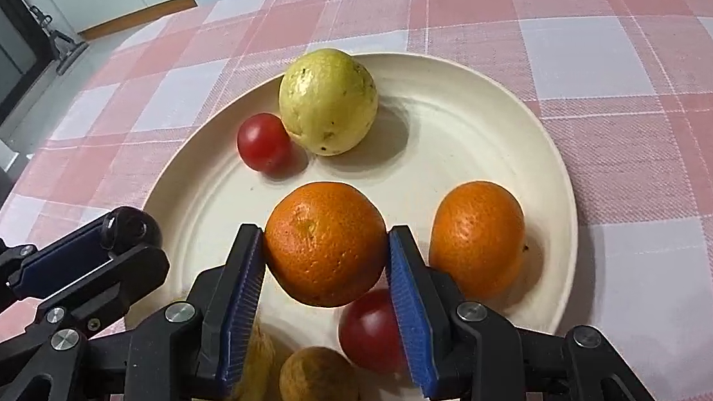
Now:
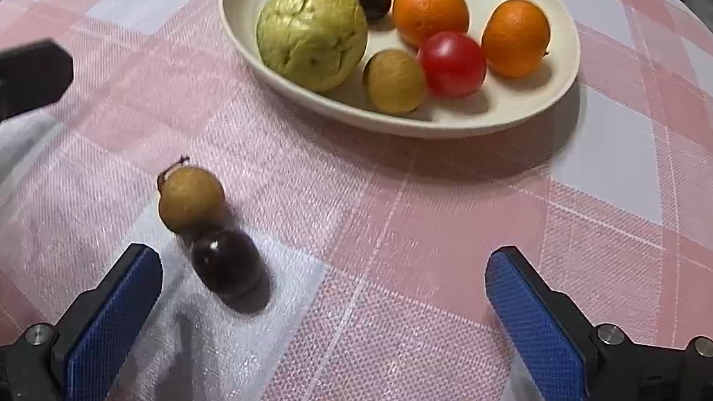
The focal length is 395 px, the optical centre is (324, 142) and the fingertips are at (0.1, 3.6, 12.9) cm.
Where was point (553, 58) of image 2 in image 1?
[538, 229]
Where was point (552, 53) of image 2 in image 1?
[538, 226]
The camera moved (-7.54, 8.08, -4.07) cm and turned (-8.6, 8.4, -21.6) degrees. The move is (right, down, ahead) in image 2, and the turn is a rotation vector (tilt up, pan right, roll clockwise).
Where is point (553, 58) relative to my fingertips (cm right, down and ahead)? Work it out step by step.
In image 1: (538, 229)
Lens distortion: too large to triangulate
Depth ~ 18.0 cm
Right of the camera ~ 12.1 cm
Down from the camera ~ -4.4 cm
Offset = (right, down, depth) - fingertips = (12.1, -4.4, 18.0) - (0.1, 3.6, 12.9) = (12.0, -8.0, 5.1) cm
Between the fingers? no
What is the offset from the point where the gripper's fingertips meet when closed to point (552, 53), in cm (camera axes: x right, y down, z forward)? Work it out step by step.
In image 1: (538, 226)
Lens distortion: too large to triangulate
Depth ~ 18.3 cm
Right of the camera ~ 12.3 cm
Down from the camera ~ -4.8 cm
Offset = (right, down, depth) - fingertips = (12.3, -4.8, 18.3) - (0.1, 3.6, 12.9) = (12.2, -8.4, 5.4) cm
Between the fingers? no
